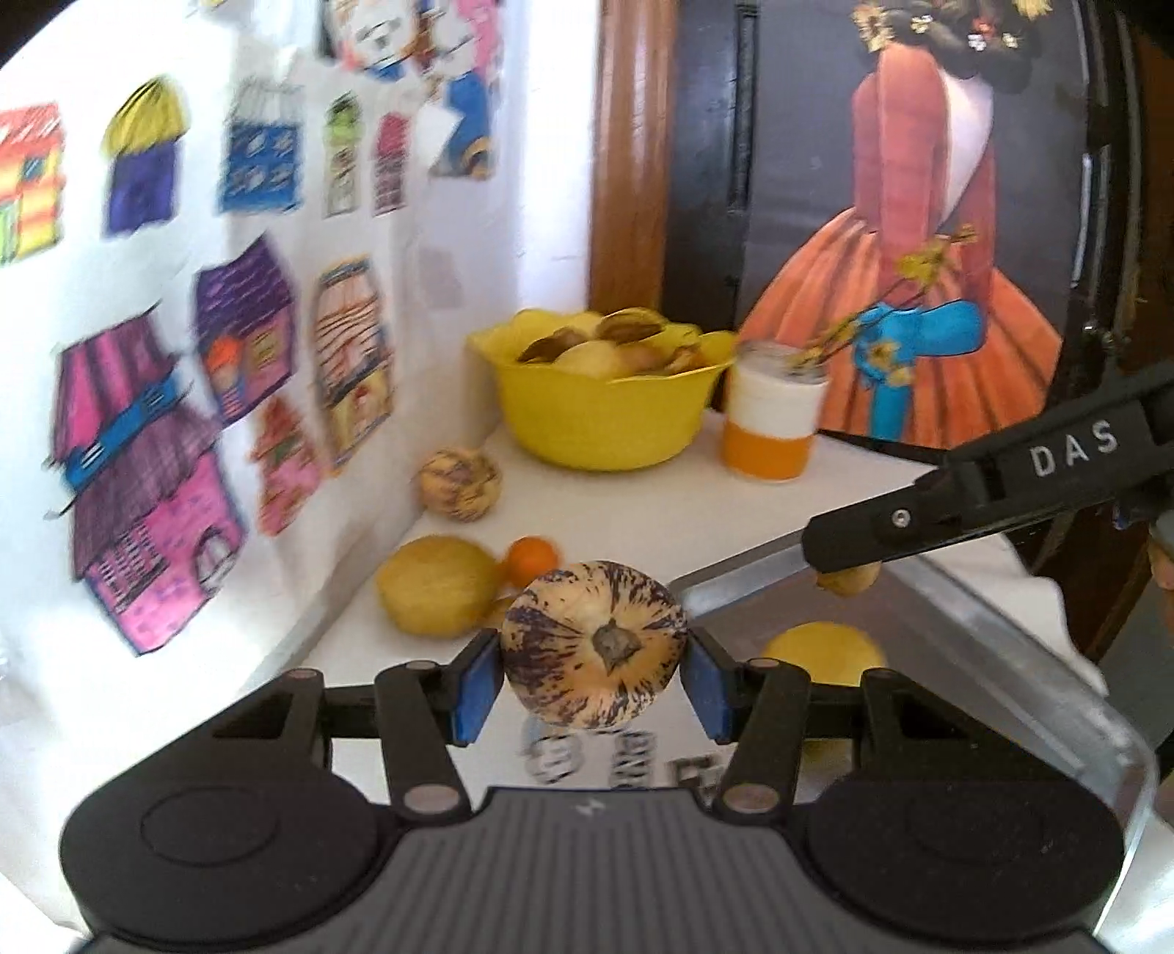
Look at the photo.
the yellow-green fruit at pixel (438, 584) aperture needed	0.063 m
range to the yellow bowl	0.394 m
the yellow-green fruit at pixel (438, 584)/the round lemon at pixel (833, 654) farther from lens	the yellow-green fruit
